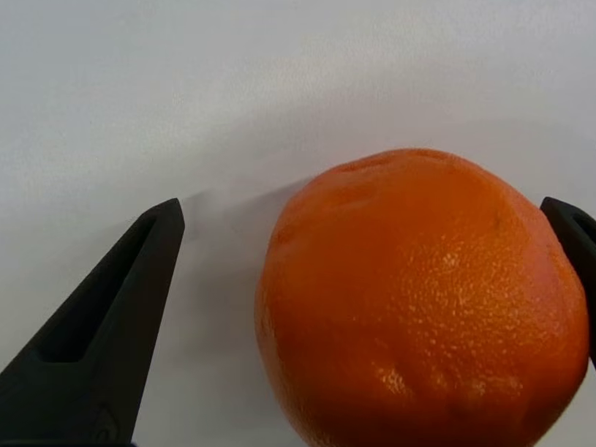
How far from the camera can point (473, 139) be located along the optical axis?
0.146m

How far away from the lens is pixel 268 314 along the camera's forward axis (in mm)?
84

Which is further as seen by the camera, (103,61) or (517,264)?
(103,61)

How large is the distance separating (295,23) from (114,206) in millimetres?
76

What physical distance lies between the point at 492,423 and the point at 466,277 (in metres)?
0.023

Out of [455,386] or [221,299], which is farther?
[221,299]

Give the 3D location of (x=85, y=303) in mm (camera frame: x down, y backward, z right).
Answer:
(15, -88, -38)

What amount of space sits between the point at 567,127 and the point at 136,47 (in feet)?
0.441

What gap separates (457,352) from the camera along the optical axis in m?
0.070

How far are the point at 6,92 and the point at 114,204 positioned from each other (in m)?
0.042

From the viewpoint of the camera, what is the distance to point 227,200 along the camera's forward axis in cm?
14.5

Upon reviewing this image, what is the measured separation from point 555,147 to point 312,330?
11.5 cm

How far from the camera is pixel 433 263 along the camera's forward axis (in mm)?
73

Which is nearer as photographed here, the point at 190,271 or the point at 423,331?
the point at 423,331

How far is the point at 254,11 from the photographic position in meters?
0.138

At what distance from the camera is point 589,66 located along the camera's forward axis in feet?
0.472

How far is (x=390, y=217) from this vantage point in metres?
0.078

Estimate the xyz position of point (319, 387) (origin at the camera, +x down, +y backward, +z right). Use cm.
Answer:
(2.6, -7.5, 0.4)

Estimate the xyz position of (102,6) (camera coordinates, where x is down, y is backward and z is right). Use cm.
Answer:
(-6.0, -13.6, -5.4)

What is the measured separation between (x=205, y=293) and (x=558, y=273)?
0.338ft

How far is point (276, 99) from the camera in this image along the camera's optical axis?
0.141 meters
